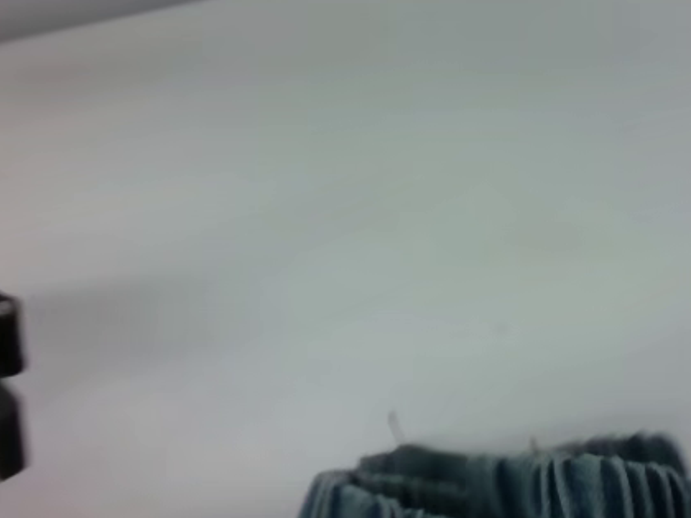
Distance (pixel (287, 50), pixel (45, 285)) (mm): 214
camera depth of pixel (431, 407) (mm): 361
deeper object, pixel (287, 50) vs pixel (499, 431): pixel (287, 50)
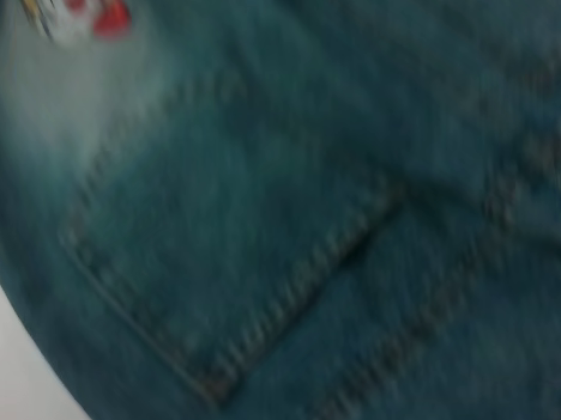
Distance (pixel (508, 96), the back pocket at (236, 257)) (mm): 130
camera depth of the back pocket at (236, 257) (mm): 308
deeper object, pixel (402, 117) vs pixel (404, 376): pixel (402, 117)
